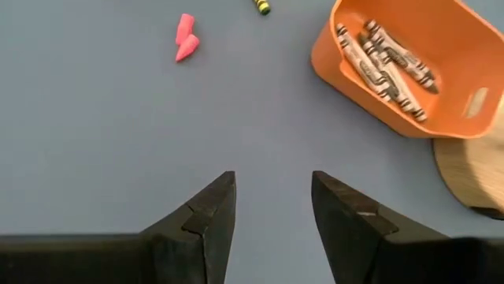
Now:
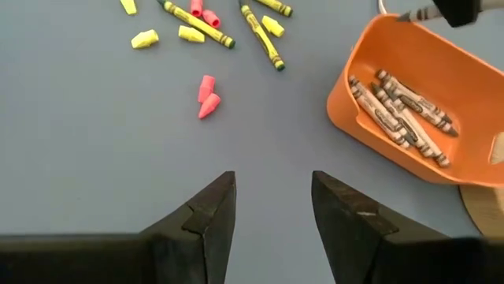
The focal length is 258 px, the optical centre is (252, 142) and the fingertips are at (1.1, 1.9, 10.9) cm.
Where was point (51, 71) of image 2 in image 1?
out of view
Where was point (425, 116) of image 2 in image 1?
[409, 71]
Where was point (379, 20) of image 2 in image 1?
out of view
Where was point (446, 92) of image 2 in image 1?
[434, 47]
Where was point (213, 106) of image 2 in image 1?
[191, 48]
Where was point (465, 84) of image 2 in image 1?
[452, 38]
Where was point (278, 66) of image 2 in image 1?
[263, 9]
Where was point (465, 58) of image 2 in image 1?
[458, 11]
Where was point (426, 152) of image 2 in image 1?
[406, 107]
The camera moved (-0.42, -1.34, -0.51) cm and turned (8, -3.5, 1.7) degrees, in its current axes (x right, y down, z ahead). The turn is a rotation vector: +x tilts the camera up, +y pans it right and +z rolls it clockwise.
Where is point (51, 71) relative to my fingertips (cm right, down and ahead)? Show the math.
Match in image 1: out of view, so can't triangulate
Depth ≈ 22.8 cm
Right of the camera ≈ -18.0 cm
Down from the camera ≈ -6.3 cm
Offset = (right, down, depth) - fingertips = (-18.0, -6.3, 22.8) - (1.1, 1.9, 10.9) = (-19.1, -8.2, 11.9) cm
Between the fingers? no
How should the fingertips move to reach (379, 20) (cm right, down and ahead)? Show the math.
Match in image 1: out of view, so can't triangulate
Depth ≈ 22.2 cm
Right of the camera ≈ 11.1 cm
Down from the camera ≈ -10.5 cm
Offset = (right, down, depth) - fingertips = (11.1, -10.5, 22.2) - (1.1, 1.9, 10.9) = (10.0, -12.4, 11.3) cm
Between the fingers? no
